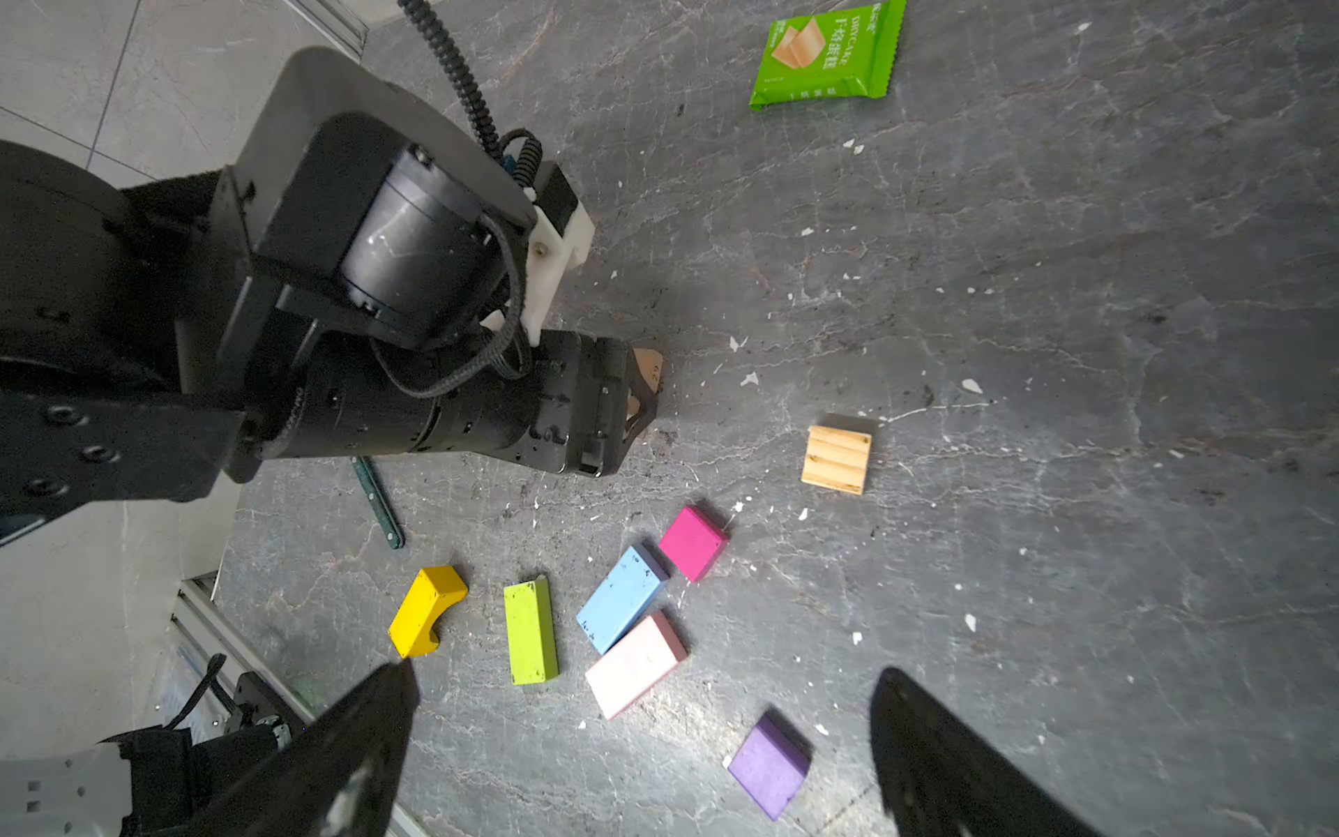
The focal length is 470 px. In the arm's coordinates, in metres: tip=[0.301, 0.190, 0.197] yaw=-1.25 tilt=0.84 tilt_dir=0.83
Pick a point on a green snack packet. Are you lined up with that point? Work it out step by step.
Green snack packet: at (830, 56)
Where the gripper would land if lowered straight down: (799, 593)
Gap right in the image ≈ 0.047 m
Gap up in the image ≈ 0.289 m
Image right, in the arm's axes = (cos(yaw), sin(yaw)) = (cos(-1.25), sin(-1.25)) = (0.315, -0.949)
Image up, in the arm's axes = (-sin(yaw), cos(yaw)) = (0.949, 0.315)
Move = gap right × image right + gap up × image up = 0.047 × (0.315, -0.949) + 0.289 × (0.949, 0.315) = (0.289, 0.046) m
New position = tip + move = (0.301, 0.190) + (0.289, 0.046) = (0.590, 0.236) m
Length of the move = √(0.289² + 0.046²) = 0.293 m
Lined up (within 0.02 m)? 0.293 ≥ 0.02, so no
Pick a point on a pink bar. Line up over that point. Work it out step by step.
Pink bar: at (648, 652)
Where the gripper would land if lowered straight down: (799, 593)
Gap right in the image ≈ -0.086 m
Gap up in the image ≈ -0.033 m
Image right, in the arm's axes = (cos(yaw), sin(yaw)) = (cos(-1.25), sin(-1.25)) = (0.315, -0.949)
Image up, in the arm's axes = (-sin(yaw), cos(yaw)) = (0.949, 0.315)
Move = gap right × image right + gap up × image up = -0.086 × (0.315, -0.949) + (-0.033) × (0.949, 0.315) = (-0.058, 0.071) m
New position = tip + move = (0.301, 0.190) + (-0.058, 0.071) = (0.243, 0.261) m
Length of the move = √((-0.058)² + 0.071²) = 0.092 m
Lined up before the move (within 0.02 m)? 0.092 ≥ 0.02, so no
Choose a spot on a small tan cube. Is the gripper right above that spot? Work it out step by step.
Small tan cube: at (839, 448)
Where the gripper would land if lowered straight down: (799, 593)
Gap right in the image ≈ 0.028 m
Gap up in the image ≈ 0.070 m
Image right, in the arm's axes = (cos(yaw), sin(yaw)) = (cos(-1.25), sin(-1.25)) = (0.315, -0.949)
Image up, in the arm's axes = (-sin(yaw), cos(yaw)) = (0.949, 0.315)
Move = gap right × image right + gap up × image up = 0.028 × (0.315, -0.949) + 0.070 × (0.949, 0.315) = (0.075, -0.005) m
New position = tip + move = (0.301, 0.190) + (0.075, -0.005) = (0.376, 0.185) m
Length of the move = √(0.075² + (-0.005)²) = 0.075 m
Lined up (within 0.02 m)? 0.075 ≥ 0.02, so no
